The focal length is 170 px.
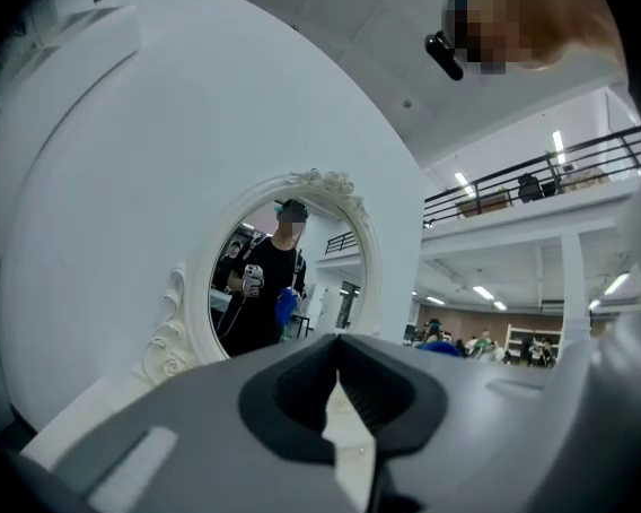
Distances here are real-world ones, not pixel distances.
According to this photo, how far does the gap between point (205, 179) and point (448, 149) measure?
15.123 ft

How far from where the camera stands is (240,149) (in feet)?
1.37

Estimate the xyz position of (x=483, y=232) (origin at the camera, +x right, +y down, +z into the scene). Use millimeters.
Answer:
(2442, -348, 1919)

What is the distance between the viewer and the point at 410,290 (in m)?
0.67

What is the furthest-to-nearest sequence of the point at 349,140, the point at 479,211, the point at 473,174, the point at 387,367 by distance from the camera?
the point at 473,174 > the point at 479,211 > the point at 349,140 > the point at 387,367

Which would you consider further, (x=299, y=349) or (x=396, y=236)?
(x=396, y=236)

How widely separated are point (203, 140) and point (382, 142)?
2.414 ft

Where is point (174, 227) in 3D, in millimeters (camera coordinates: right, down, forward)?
(-358, -67, 345)

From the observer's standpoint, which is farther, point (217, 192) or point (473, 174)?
point (473, 174)

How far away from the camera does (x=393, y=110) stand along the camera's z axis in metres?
3.07

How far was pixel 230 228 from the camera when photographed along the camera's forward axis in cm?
39.4

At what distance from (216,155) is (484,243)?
3121 millimetres

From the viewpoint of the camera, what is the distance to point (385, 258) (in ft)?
2.00

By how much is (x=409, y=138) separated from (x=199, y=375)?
17.114 ft

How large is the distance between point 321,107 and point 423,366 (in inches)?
32.33

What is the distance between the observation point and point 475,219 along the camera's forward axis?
201.7 centimetres

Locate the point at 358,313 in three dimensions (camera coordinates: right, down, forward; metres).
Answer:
(0.124, 0.190, 0.543)

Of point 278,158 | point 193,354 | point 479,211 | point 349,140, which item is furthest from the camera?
point 479,211

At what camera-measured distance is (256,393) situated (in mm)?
50

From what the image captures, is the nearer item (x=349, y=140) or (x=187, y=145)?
(x=187, y=145)

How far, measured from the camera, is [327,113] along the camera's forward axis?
56.7 centimetres

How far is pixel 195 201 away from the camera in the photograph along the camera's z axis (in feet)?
1.20

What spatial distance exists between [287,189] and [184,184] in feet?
0.90
